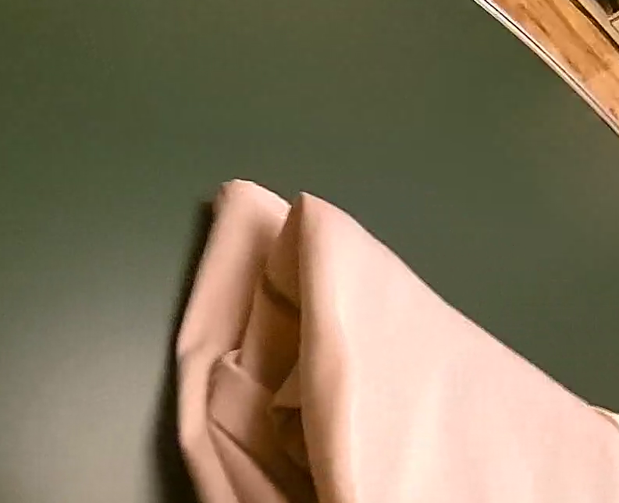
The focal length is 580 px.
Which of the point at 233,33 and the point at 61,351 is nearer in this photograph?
the point at 61,351

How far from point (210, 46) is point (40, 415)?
0.157m

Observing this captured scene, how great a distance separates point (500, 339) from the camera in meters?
0.243

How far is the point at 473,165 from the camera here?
288 millimetres

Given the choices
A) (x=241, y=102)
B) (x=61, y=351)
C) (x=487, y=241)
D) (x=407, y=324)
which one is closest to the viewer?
(x=61, y=351)

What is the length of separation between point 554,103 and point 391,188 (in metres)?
0.230

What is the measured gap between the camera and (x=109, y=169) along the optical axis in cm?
17.5

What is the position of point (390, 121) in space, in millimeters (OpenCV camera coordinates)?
(37, -62, 264)

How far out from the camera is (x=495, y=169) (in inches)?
11.83

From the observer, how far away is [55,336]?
0.144 meters

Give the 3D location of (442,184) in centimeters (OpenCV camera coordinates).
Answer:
(6.1, -3.3, 26.6)

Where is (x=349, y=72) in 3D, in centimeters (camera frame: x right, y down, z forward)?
(1.8, -8.6, 26.4)

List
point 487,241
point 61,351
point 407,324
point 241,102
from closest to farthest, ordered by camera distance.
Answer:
point 61,351 < point 407,324 < point 241,102 < point 487,241

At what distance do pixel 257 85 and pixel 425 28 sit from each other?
5.92 inches

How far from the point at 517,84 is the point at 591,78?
236 millimetres

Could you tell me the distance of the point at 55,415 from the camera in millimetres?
136

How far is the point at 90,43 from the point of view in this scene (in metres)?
0.193

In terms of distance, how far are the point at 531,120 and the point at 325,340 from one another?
0.907 feet

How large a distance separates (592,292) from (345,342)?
225 mm

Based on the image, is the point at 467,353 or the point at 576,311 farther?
the point at 576,311

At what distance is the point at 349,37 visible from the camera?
10.95 inches

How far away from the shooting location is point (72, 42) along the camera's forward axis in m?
0.189

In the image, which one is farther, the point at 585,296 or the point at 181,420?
the point at 585,296
